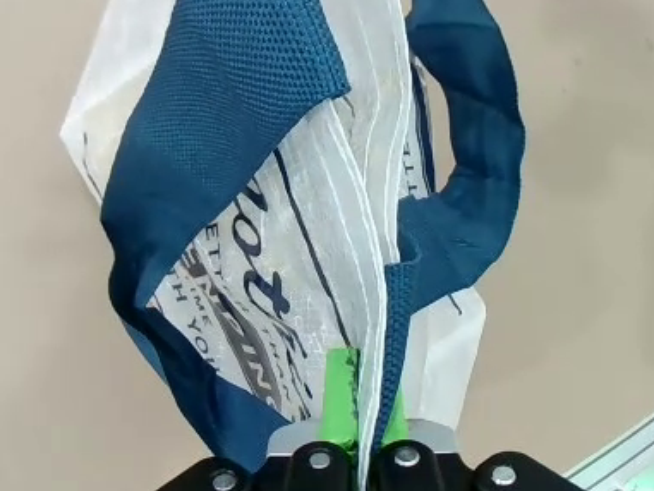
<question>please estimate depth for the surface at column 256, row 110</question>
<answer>12.1 cm.</answer>
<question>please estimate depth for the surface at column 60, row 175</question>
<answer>35.4 cm.</answer>
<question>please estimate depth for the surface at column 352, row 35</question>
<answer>12.2 cm.</answer>
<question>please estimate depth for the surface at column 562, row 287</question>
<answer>42.5 cm.</answer>
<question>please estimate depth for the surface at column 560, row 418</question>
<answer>43.3 cm.</answer>
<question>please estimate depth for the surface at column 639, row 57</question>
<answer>43.0 cm.</answer>
